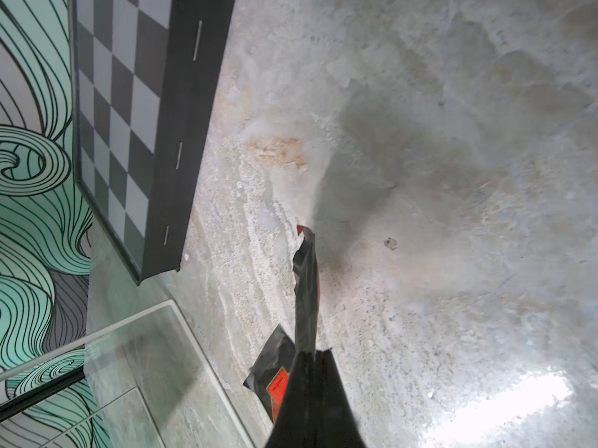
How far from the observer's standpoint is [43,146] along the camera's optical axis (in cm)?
37.4

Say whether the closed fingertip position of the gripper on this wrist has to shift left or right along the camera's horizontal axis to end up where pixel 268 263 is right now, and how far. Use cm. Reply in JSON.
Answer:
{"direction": "left", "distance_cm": 2.7}

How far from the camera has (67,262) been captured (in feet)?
1.70

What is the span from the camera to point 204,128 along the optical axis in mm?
207

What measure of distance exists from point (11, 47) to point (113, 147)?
22.1 centimetres

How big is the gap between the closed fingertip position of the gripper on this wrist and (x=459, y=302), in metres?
0.08

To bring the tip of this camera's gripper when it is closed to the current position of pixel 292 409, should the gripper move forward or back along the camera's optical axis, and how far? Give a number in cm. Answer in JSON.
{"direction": "back", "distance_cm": 2.8}

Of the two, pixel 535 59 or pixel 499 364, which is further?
pixel 499 364

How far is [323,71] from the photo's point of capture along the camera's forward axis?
0.455ft

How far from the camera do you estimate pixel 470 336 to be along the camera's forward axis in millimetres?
119

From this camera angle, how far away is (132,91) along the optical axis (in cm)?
19.4

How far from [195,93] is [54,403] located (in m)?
1.00

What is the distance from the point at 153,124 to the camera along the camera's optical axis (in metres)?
0.18

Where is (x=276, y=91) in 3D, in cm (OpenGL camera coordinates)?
(-1.4, 7.9, -16.1)

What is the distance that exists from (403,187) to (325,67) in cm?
7.5

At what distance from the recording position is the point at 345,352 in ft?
0.54

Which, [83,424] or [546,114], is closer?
[546,114]

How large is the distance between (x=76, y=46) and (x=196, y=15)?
17.2 centimetres

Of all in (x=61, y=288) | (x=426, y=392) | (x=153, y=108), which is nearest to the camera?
(x=426, y=392)

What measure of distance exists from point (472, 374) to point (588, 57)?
0.428 ft

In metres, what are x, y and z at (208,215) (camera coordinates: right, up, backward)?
(-0.082, 0.007, -0.233)

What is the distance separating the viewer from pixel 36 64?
0.32m

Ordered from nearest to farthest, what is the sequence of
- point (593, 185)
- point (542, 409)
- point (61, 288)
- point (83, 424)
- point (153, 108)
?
point (593, 185) < point (542, 409) < point (153, 108) < point (61, 288) < point (83, 424)

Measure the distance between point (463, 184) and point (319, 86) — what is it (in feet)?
0.29

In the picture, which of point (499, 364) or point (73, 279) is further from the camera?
point (73, 279)

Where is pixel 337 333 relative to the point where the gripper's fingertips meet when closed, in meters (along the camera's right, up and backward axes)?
(0.021, -0.018, -0.070)

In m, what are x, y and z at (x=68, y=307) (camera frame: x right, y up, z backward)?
(-0.524, -0.176, -0.598)
